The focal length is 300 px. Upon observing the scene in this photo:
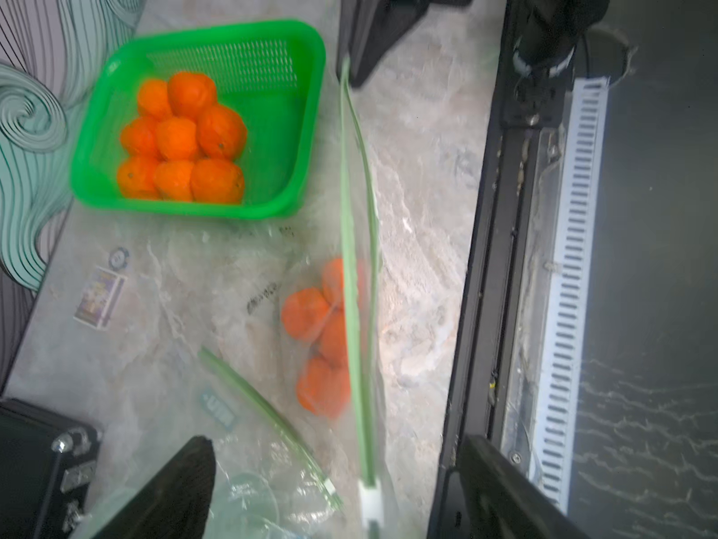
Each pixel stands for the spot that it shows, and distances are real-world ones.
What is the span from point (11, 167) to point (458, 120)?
73.5cm

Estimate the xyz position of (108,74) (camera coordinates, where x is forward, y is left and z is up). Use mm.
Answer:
(445, 393, 286)

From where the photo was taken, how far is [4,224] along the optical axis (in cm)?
46.8

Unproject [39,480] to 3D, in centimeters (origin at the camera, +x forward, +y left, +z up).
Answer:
(36.2, 42.8, -26.3)

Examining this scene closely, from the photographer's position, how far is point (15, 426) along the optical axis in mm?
385

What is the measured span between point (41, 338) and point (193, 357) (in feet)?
1.01

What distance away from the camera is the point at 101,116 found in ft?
1.44

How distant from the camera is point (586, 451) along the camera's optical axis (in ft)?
1.14

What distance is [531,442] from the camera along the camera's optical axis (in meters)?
0.35

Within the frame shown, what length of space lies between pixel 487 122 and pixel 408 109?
0.373 feet

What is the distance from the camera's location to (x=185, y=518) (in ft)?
0.24

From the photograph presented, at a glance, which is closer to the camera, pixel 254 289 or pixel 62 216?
pixel 254 289

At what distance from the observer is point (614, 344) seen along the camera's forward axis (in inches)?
14.45

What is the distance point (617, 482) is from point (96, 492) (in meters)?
0.67

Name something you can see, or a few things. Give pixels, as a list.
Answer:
- white slider [370,501]

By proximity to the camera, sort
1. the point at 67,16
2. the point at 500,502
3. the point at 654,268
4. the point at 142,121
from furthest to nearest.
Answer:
1. the point at 67,16
2. the point at 142,121
3. the point at 654,268
4. the point at 500,502

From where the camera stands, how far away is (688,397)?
34.9 cm

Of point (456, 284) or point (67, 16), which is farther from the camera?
point (67, 16)
